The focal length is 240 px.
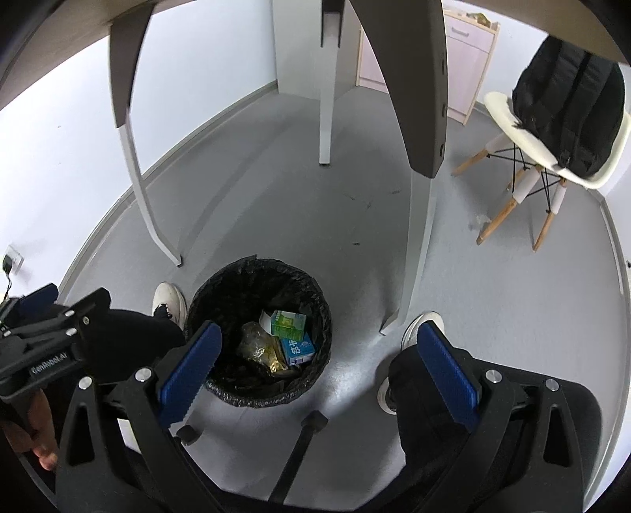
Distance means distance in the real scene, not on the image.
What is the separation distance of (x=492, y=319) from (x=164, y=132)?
1.52m

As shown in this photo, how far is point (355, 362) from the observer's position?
1.923 feet

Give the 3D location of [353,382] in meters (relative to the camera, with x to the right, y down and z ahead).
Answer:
(0.080, 0.317, 0.560)

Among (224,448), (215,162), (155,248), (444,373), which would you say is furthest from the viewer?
(215,162)

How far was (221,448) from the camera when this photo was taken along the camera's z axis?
451mm

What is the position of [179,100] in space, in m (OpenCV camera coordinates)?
(-0.658, -0.724, 0.805)

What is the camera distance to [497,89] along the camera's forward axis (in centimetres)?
111.2

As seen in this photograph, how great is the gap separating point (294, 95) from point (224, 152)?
671 millimetres

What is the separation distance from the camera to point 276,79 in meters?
1.28

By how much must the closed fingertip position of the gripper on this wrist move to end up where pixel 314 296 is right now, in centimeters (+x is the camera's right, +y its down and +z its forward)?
(-1.2, 2.8, 27.4)

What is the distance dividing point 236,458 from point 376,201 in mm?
927

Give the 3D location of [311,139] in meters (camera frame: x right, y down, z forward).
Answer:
(-0.048, -0.545, 1.025)

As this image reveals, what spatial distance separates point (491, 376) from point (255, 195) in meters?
0.89

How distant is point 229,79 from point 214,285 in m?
1.19

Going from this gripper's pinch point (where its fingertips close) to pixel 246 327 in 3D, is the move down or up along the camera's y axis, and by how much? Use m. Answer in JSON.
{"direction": "down", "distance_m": 0.130}

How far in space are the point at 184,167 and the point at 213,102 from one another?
16.15 inches

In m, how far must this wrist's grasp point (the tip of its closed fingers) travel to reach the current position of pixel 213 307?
0.38

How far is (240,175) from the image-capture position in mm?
907

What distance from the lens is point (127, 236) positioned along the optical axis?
0.77 meters

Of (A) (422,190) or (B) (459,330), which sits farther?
(B) (459,330)

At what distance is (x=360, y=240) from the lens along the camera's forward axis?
76.2 cm

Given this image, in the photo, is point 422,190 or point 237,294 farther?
point 237,294

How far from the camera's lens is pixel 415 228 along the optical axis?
0.857ft

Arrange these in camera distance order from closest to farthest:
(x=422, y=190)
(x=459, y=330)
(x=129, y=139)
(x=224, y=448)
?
(x=422, y=190), (x=129, y=139), (x=224, y=448), (x=459, y=330)

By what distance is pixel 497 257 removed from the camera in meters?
0.75

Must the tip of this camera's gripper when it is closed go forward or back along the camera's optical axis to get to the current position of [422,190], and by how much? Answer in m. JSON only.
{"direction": "forward", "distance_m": 0.084}

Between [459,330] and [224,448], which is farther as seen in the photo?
[459,330]
